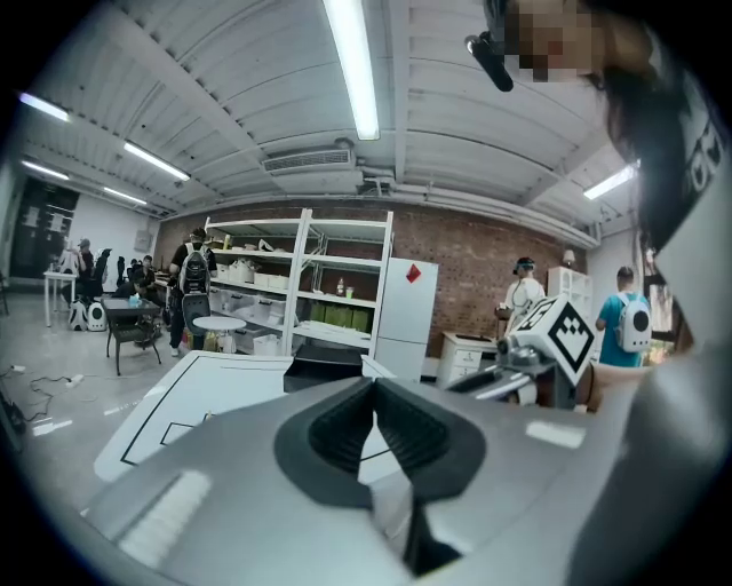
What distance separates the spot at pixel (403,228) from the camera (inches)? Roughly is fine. 94 inches
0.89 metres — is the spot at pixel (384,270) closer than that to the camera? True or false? False
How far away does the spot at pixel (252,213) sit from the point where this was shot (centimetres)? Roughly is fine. 277 centimetres
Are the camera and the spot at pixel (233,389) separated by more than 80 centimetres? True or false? False
